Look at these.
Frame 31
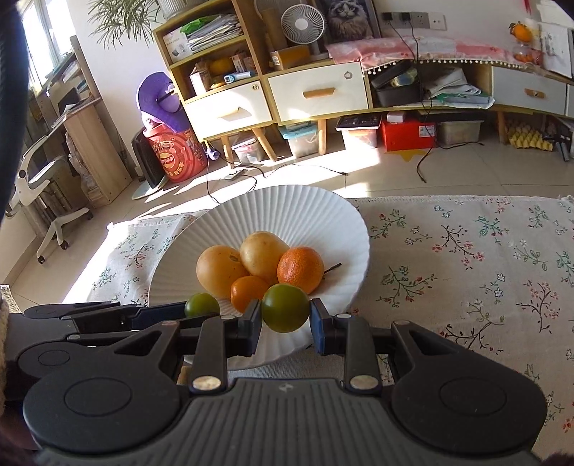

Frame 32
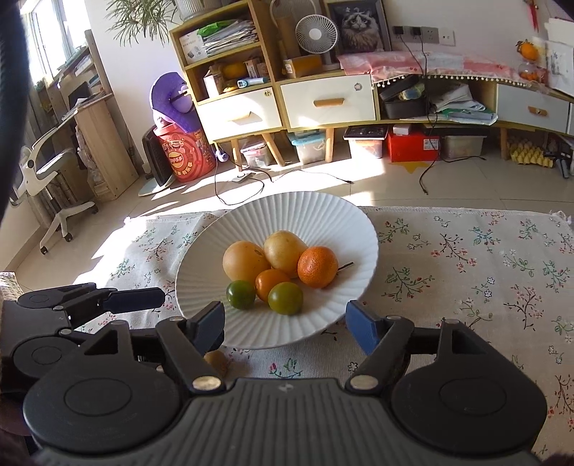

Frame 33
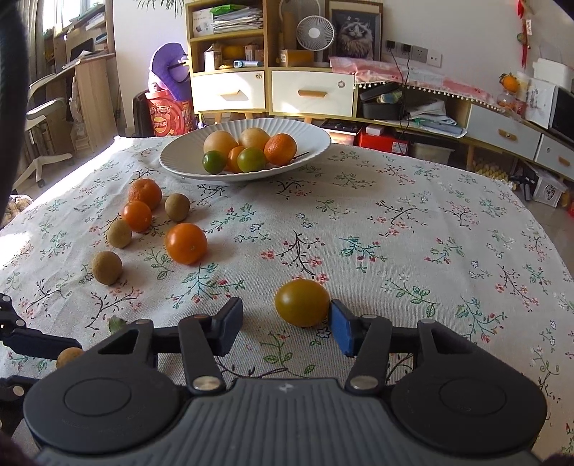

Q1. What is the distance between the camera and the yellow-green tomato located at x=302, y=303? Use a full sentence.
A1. From the viewpoint of this photo, the yellow-green tomato located at x=302, y=303 is 14.3 cm away.

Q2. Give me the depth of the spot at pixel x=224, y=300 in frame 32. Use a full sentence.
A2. Seen from the camera, the spot at pixel x=224, y=300 in frame 32 lies at a depth of 25.5 cm.

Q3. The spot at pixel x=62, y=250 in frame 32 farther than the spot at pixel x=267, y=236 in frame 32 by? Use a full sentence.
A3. Taking the spot at pixel x=267, y=236 in frame 32 as the reference, the spot at pixel x=62, y=250 in frame 32 is farther away by 93.5 cm.

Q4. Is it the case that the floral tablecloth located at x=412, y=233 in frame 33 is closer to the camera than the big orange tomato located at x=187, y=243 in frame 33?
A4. No.

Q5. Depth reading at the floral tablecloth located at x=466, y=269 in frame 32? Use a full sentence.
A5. The depth of the floral tablecloth located at x=466, y=269 in frame 32 is 22.8 cm.

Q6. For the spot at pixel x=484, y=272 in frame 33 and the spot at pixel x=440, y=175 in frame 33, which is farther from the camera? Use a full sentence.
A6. In terms of distance to the camera, between the spot at pixel x=484, y=272 in frame 33 and the spot at pixel x=440, y=175 in frame 33 the larger belongs to the spot at pixel x=440, y=175 in frame 33.

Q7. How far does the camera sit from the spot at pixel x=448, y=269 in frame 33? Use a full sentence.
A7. Measured from the camera, the spot at pixel x=448, y=269 in frame 33 is 18.7 cm away.

